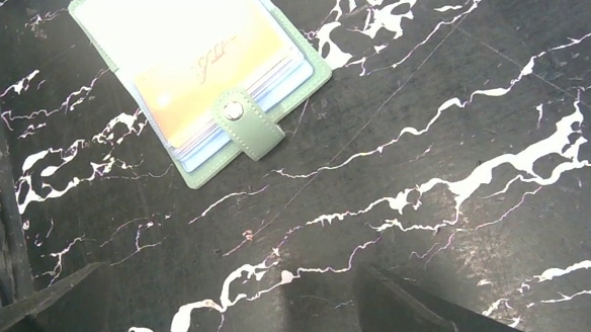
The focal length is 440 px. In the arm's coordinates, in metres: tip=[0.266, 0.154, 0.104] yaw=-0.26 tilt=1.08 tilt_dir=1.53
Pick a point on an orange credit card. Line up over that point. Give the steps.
Orange credit card: pixel (184, 82)
Spot straight below the gripper: (296, 277)
Offset right in the image ≈ -0.061 m
Offset up in the image ≈ 0.115 m
Image right, in the arm's axes = (cos(yaw), sin(yaw)) = (cos(-0.26), sin(-0.26)) = (0.966, -0.257)
Image up, in the arm's axes = (-sin(yaw), cos(yaw)) = (0.257, 0.966)
Move = offset right · image right + offset up · image up = -0.061 · (0.966, -0.257) + 0.115 · (0.257, 0.966) = (-0.029, 0.127) m
New position = tip + move = (0.266, 0.154) + (-0.029, 0.127) = (0.237, 0.281) m
Distance to move = √((-0.029)² + 0.127²) = 0.130 m
Lined up to begin with (within 0.02 m)? 0.130 ≥ 0.02, so no
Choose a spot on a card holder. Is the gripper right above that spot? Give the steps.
Card holder: pixel (250, 126)
Spot straight below the gripper: (296, 277)
Offset right in the image ≈ -0.015 m
Offset up in the image ≈ 0.077 m
Image right, in the arm's axes = (cos(yaw), sin(yaw)) = (cos(-0.26), sin(-0.26)) = (0.966, -0.257)
Image up, in the arm's axes = (-sin(yaw), cos(yaw)) = (0.257, 0.966)
Move = offset right · image right + offset up · image up = -0.015 · (0.966, -0.257) + 0.077 · (0.257, 0.966) = (0.005, 0.078) m
New position = tip + move = (0.266, 0.154) + (0.005, 0.078) = (0.271, 0.232) m
Distance to move = √(0.005² + 0.078²) = 0.078 m
Lined up (within 0.02 m)? 0.078 ≥ 0.02, so no
